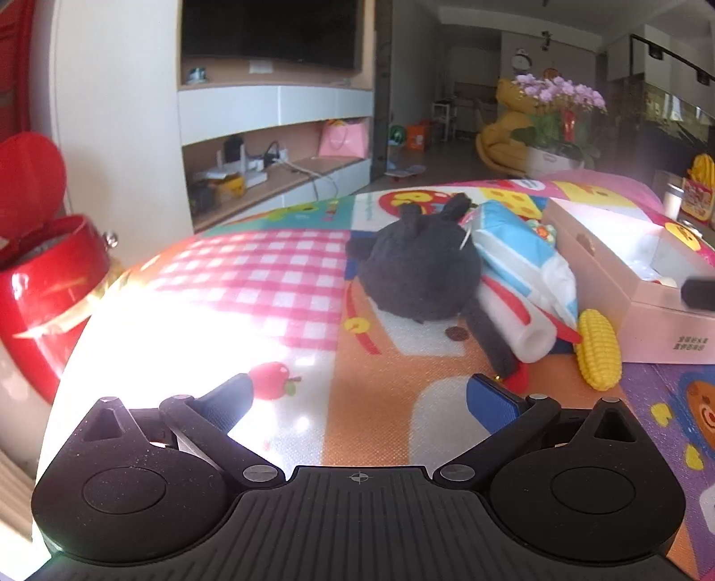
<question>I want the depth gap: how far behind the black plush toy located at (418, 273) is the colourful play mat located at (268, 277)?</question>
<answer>It's 7.5 centimetres farther away.</answer>
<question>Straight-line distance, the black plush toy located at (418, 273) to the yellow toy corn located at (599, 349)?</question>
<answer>Roughly 13.1 centimetres in a straight line.</answer>
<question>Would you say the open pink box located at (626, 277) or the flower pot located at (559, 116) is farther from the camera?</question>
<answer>The flower pot is the farther one.</answer>
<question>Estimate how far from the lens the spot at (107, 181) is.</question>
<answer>It's about 69.4 centimetres away.</answer>
